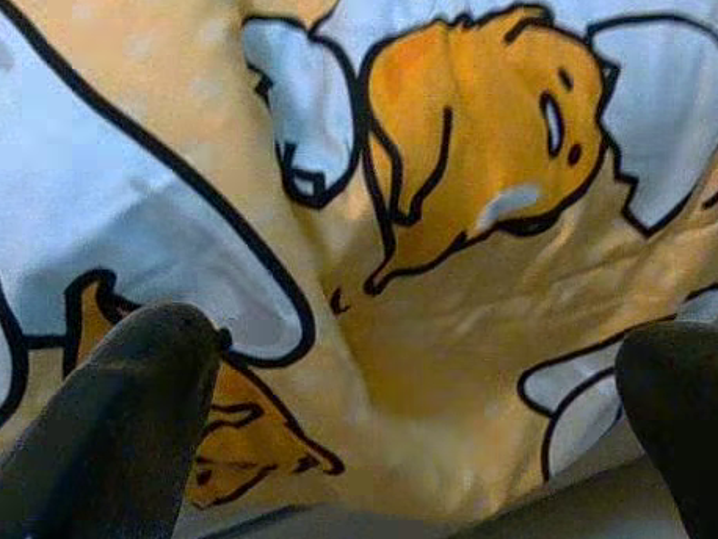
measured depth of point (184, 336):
9 centimetres
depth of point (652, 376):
9 centimetres
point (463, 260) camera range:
30 centimetres
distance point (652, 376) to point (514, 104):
22 centimetres
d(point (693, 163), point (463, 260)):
14 centimetres
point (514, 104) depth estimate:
29 centimetres
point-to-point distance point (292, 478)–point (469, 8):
25 centimetres
